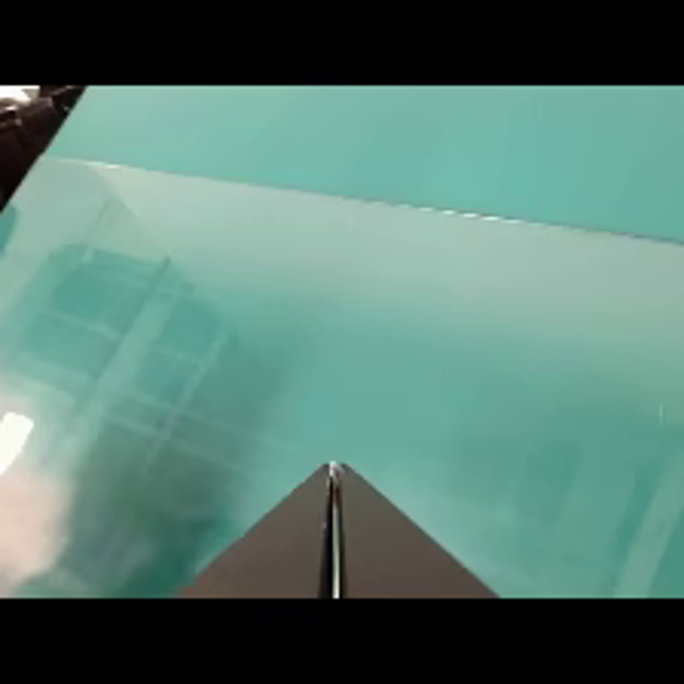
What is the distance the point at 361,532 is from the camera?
0.127m

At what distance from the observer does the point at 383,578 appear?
108 millimetres

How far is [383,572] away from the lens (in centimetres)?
11.0

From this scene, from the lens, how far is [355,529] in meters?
0.130
